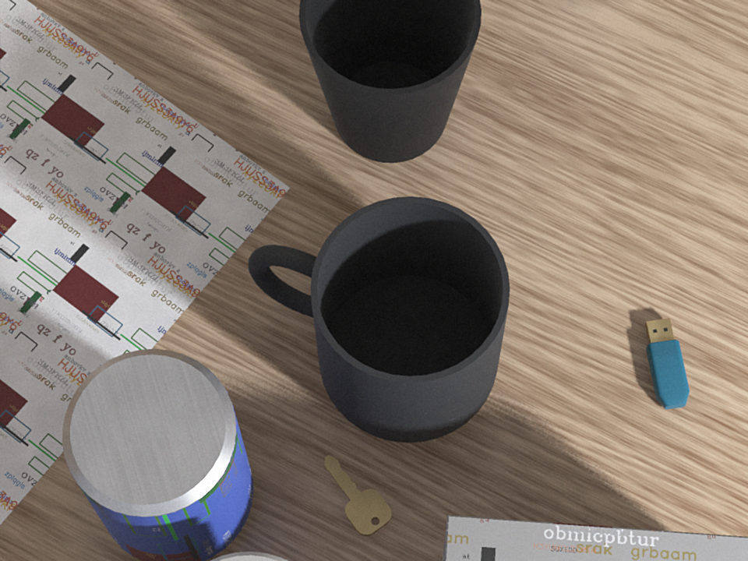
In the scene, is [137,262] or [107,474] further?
[137,262]

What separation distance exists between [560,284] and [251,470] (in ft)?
0.591

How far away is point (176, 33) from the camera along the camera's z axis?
94.9 centimetres

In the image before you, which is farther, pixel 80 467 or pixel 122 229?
pixel 122 229

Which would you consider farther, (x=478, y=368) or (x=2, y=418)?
(x=2, y=418)

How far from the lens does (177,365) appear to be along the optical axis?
766 mm

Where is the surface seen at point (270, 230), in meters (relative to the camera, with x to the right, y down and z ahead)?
(-0.052, -0.025, 0.908)

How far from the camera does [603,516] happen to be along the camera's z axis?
2.798ft

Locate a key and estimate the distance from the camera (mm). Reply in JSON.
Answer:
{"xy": [360, 502], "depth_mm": 853}

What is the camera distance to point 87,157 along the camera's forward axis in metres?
0.923

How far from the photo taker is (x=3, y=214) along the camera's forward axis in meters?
0.912

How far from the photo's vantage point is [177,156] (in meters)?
0.923

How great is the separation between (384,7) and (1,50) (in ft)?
0.685

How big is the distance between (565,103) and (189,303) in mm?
221

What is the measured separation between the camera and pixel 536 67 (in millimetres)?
939

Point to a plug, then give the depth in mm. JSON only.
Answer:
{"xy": [666, 365], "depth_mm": 870}

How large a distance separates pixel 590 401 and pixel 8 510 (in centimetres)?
28.5

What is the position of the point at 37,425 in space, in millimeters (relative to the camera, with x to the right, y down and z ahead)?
(-164, 70, 872)

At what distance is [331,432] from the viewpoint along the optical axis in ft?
2.851
